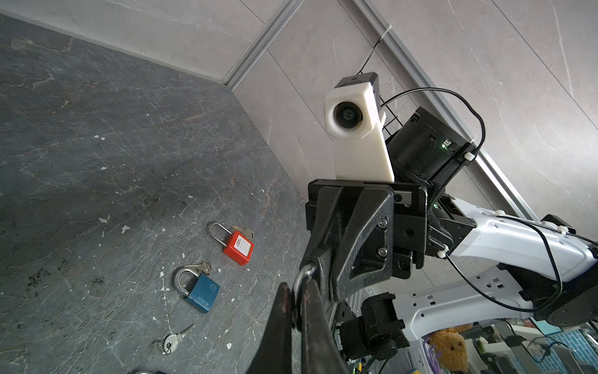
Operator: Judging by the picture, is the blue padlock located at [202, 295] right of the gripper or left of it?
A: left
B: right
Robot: A: left
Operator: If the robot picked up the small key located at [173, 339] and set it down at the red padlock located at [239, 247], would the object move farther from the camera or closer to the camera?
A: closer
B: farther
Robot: B: farther
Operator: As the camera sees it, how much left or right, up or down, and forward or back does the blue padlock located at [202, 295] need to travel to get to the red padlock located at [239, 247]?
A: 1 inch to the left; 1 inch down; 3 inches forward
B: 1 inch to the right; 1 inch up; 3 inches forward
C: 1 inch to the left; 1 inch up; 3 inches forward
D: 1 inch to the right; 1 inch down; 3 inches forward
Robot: B: 1 inch to the right; 1 inch up; 3 inches forward
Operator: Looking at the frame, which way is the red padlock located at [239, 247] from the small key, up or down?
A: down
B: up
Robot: B: up
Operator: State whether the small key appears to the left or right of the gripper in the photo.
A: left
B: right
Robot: A: left
